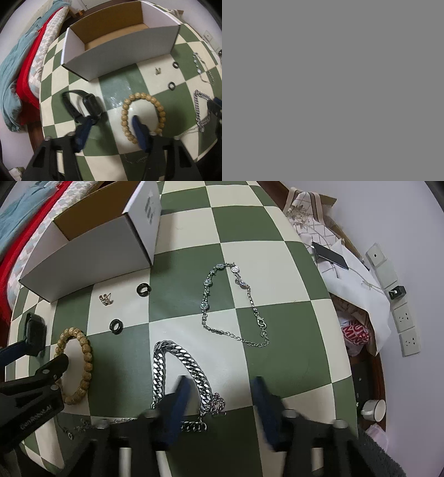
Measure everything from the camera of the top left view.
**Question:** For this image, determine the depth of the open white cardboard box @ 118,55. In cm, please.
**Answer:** 11.4 cm

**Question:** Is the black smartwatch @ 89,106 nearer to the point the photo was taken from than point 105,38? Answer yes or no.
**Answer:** Yes

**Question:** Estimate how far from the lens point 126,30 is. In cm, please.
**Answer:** 16.2 cm

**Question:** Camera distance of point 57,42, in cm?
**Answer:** 26.5 cm

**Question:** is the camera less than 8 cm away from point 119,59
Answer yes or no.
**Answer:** No

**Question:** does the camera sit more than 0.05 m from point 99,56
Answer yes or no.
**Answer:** Yes

